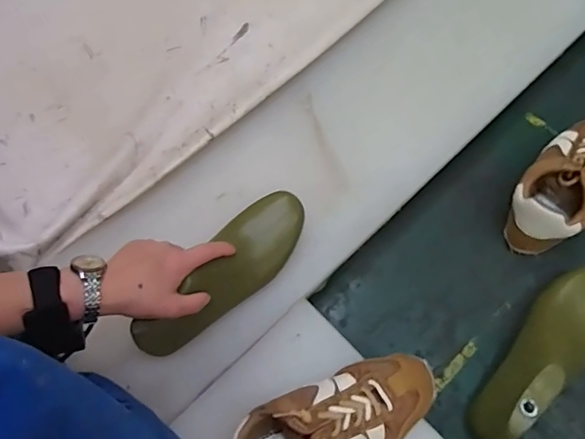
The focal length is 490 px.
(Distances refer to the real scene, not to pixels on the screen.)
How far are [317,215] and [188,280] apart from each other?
187 millimetres

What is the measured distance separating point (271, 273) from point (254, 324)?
0.061 metres

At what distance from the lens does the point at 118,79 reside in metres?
0.694

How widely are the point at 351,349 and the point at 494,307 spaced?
200mm

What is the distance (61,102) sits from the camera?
67.3cm

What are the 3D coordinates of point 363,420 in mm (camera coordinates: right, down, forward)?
(68, 194, 479)

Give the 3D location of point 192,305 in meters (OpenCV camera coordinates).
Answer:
(-0.099, 0.085, 0.480)

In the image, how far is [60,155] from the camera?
62.6cm

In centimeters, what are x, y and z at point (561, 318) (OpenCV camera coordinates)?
(30.6, 11.4, 58.7)

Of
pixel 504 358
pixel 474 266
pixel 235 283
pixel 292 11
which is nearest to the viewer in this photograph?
pixel 235 283

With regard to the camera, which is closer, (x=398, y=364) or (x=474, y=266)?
(x=398, y=364)

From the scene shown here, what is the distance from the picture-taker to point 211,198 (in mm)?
612

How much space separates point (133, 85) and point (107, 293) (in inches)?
14.85

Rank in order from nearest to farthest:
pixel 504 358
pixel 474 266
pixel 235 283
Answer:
pixel 235 283 < pixel 504 358 < pixel 474 266

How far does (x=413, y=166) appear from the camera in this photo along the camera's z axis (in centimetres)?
62.4

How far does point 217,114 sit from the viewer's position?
657 mm

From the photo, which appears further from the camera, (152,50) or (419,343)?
(152,50)

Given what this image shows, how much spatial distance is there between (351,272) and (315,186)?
0.120 meters

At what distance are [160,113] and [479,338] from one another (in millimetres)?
492

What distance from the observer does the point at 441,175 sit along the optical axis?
676 mm

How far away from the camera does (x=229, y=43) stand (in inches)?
27.81

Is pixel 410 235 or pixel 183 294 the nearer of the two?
pixel 183 294

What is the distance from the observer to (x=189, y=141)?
632mm
